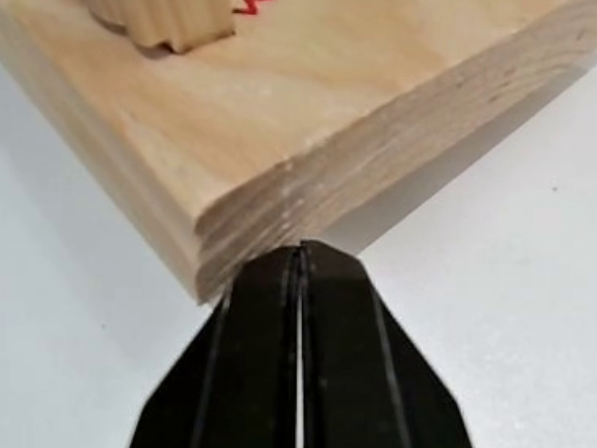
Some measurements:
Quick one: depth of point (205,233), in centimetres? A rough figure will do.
8

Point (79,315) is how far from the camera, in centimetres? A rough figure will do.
14

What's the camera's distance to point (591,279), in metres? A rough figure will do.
0.12

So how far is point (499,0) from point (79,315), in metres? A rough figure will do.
0.14

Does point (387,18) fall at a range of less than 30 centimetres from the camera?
Yes.

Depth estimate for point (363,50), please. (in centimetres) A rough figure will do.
10

